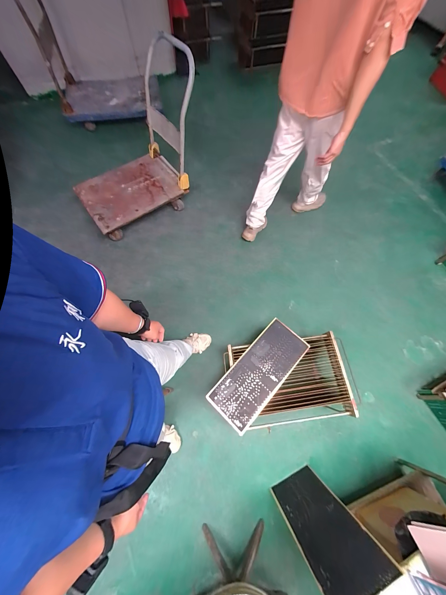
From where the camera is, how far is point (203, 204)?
164.6cm

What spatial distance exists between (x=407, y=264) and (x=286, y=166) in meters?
1.161

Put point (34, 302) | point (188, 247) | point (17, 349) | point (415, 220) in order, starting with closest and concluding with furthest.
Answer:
point (17, 349)
point (34, 302)
point (188, 247)
point (415, 220)

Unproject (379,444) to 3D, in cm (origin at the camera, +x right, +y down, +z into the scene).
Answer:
(82.5, 77.6, 112.5)

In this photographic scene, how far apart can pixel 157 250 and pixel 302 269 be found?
1.035 m

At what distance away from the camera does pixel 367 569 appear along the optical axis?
0.626 m

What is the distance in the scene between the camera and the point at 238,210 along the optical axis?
1.695m

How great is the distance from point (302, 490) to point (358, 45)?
172.7cm

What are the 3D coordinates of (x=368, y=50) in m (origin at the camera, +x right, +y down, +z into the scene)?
(0.485, -0.820, 0.710)

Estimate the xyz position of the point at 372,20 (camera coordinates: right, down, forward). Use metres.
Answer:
(0.471, -0.873, 0.673)

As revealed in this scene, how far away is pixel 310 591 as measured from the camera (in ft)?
2.948

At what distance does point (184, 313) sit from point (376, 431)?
1263 mm

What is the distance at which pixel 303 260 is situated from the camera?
60.27 inches

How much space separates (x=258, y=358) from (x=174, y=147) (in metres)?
1.409

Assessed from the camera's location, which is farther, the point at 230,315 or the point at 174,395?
the point at 230,315

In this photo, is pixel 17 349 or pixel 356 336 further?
pixel 356 336

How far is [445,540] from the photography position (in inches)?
21.95

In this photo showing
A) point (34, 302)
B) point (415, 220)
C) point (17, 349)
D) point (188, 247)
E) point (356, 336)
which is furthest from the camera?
point (415, 220)

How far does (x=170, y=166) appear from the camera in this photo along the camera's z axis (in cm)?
157.1

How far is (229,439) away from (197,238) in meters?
1.271

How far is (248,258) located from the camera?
1527 millimetres

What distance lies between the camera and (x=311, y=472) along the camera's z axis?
3.381ft
